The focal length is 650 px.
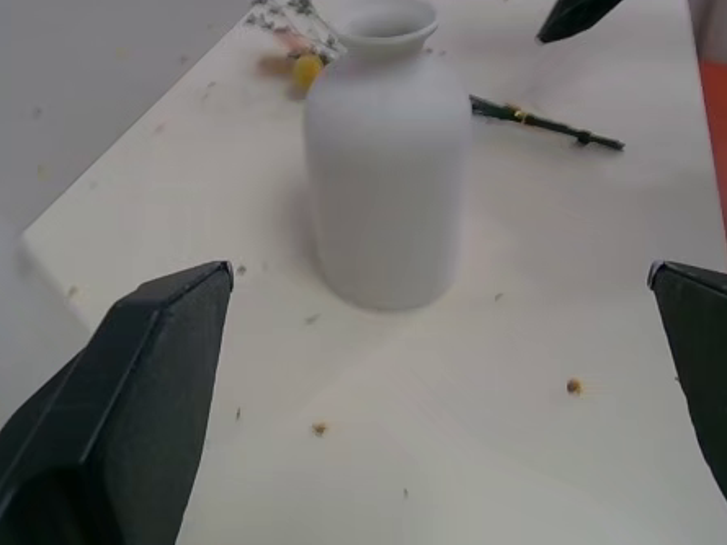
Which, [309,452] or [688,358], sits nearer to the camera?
[688,358]

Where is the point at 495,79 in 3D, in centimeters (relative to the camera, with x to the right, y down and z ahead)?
(9.8, -14.3, 46.6)

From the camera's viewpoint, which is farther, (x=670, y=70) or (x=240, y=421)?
(x=670, y=70)

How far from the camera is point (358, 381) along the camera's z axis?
11.47 inches

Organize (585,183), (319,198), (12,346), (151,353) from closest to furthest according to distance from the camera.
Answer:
(151,353) < (12,346) < (319,198) < (585,183)

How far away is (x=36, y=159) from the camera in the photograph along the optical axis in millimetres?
425

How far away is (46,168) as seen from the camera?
41.6cm

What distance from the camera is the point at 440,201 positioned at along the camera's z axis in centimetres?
28.0

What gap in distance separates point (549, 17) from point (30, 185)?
335 mm

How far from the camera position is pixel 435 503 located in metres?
0.25

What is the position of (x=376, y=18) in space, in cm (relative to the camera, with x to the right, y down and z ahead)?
(0.5, -10.6, 26.1)

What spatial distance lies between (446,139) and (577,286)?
0.11 meters

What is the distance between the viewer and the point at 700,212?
1.168 ft

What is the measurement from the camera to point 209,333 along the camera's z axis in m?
0.09

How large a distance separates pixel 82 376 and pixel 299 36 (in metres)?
0.50

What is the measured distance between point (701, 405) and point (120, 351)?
0.08m

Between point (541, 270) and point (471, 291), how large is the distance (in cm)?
4.0

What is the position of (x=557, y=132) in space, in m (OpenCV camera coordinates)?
(0.128, -0.092, 0.415)

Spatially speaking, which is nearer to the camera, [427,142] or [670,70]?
[427,142]

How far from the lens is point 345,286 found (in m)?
0.32

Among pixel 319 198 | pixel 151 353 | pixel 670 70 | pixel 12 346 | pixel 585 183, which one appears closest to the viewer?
pixel 151 353

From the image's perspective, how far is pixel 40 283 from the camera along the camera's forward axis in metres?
0.25

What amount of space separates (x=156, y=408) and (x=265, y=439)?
0.685ft
